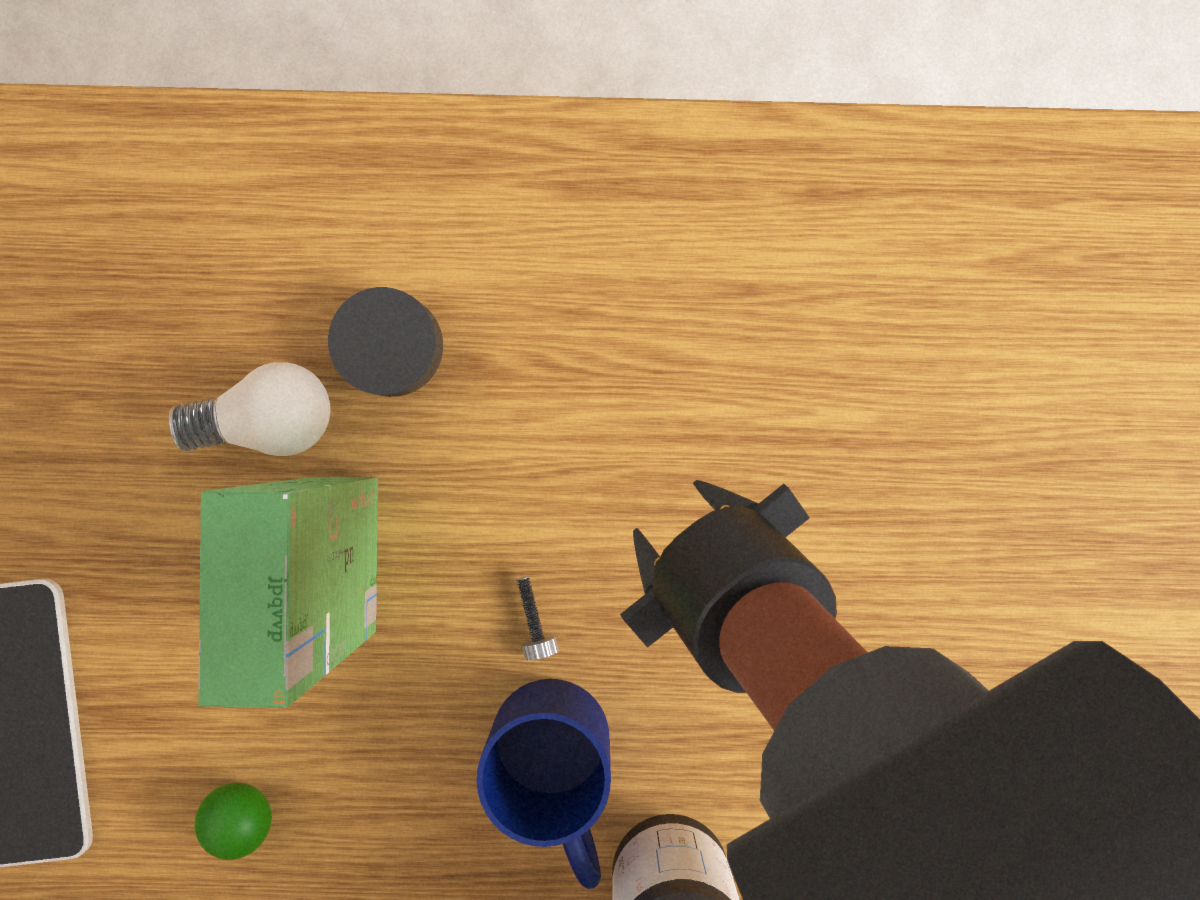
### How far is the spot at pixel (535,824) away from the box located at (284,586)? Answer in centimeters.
About 20.4 cm

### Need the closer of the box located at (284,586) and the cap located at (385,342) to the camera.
The box

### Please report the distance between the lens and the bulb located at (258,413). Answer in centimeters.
About 54.9 cm

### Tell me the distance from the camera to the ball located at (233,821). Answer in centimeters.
About 56.3 cm

